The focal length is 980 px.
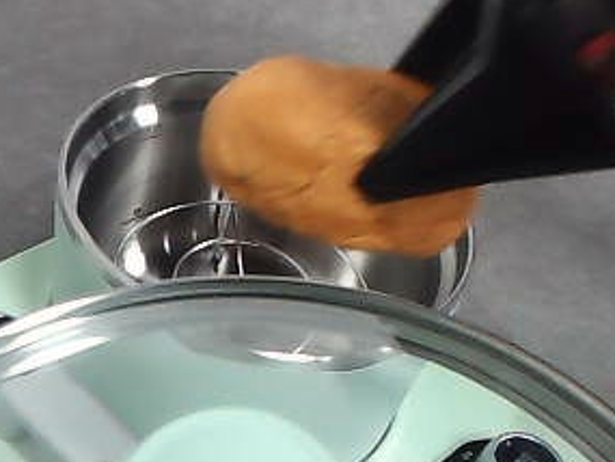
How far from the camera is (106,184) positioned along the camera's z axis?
0.365 meters

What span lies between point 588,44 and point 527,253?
352 mm

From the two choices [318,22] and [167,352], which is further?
[318,22]

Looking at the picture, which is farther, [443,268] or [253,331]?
[443,268]

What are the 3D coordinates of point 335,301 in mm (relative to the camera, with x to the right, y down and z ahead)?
(5, 14, 189)

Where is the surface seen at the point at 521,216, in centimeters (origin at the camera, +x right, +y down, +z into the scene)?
(13.4, -0.8, 63.2)

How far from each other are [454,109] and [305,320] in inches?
4.47

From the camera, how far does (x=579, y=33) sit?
0.265 meters

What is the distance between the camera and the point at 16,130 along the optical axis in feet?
1.881

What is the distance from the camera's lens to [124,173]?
1.226 ft

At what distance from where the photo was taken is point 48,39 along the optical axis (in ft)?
2.133

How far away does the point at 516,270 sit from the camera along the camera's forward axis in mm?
591

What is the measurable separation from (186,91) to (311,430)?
141 millimetres

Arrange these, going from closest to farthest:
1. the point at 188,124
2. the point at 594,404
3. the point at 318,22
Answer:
the point at 594,404 < the point at 188,124 < the point at 318,22

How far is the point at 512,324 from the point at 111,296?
404 mm

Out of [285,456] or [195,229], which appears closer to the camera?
[285,456]

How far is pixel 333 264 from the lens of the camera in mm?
420

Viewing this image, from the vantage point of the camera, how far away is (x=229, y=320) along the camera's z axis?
190 millimetres

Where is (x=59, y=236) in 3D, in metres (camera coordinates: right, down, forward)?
(-0.087, 0.002, 0.338)

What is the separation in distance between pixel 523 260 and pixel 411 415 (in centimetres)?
22.0

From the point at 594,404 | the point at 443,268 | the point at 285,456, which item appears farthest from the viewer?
the point at 443,268

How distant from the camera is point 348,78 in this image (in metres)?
0.326

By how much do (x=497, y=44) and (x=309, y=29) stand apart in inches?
19.07
